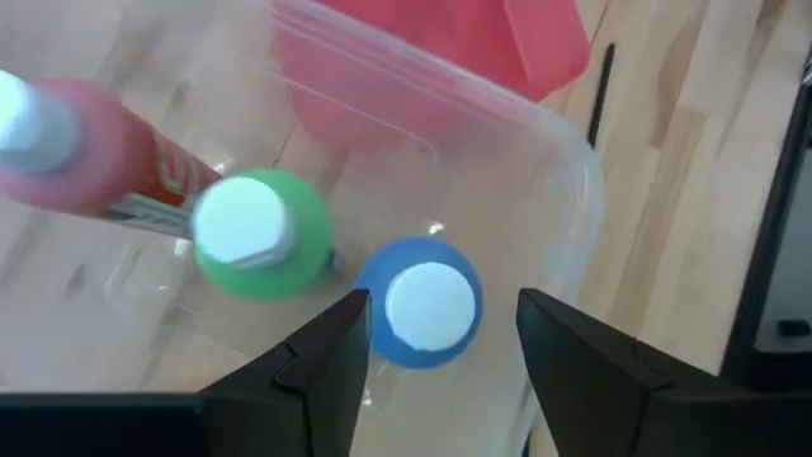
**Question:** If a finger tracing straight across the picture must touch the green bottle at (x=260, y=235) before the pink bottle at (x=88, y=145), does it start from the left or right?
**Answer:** right

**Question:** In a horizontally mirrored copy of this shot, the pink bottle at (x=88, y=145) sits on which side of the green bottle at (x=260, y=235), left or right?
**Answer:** right

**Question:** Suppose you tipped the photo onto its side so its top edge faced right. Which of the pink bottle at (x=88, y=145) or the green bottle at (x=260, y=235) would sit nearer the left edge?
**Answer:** the green bottle

